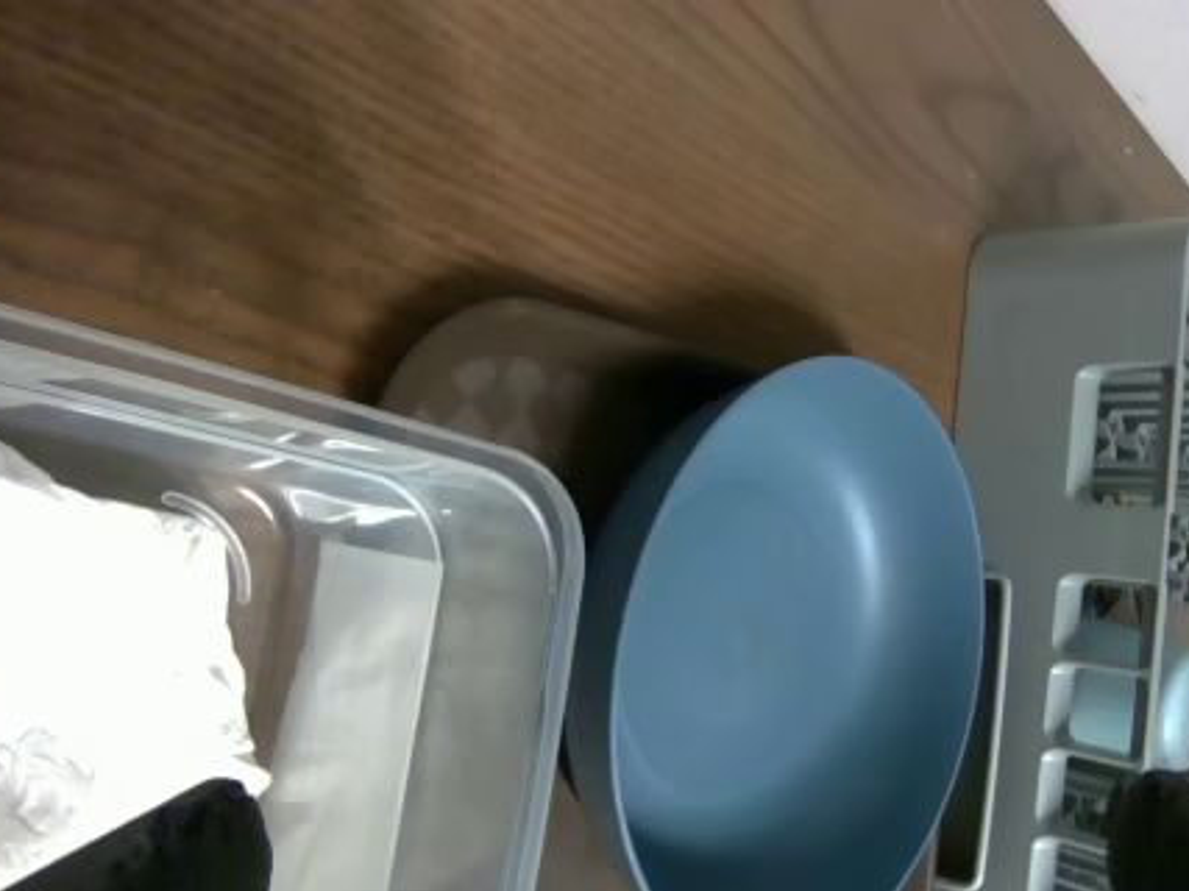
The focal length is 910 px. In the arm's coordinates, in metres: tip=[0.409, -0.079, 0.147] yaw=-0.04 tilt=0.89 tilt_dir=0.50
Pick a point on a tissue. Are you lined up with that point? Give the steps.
Tissue: at (15, 683)
Going straight down, the gripper lands at: (199, 636)
Gap right in the picture ≈ -0.034 m
Gap up in the picture ≈ -0.002 m
Picture right, in the arm's axes = (cos(yaw), sin(yaw)) = (cos(-0.04), sin(-0.04)) = (0.999, -0.040)
Picture up, in the arm's axes = (-sin(yaw), cos(yaw)) = (0.040, 0.999)
Move = gap right * picture right + gap up * picture up = -0.034 * (0.999, -0.040) + (-0.002) * (0.040, 0.999) = (-0.034, -0.001) m
Goal = tip + move = (0.409, -0.079) + (-0.034, -0.001) = (0.375, -0.080) m
Distance to move = sqrt((-0.034)^2 + (-0.001)^2) = 0.034 m
Lined up (within 0.02 m)? 0.034 >= 0.02, so no
